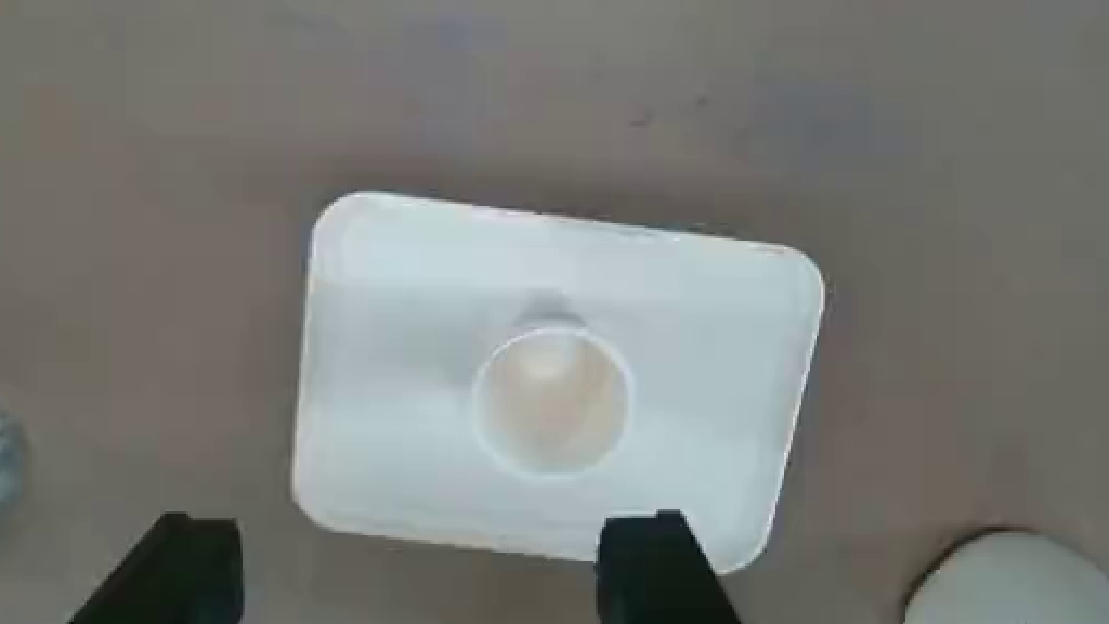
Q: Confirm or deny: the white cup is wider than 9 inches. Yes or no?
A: No
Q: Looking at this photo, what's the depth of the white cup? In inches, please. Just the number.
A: 20.4
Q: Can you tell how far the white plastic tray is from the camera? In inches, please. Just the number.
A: 19.9
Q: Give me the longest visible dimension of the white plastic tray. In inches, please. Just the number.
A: 12.0
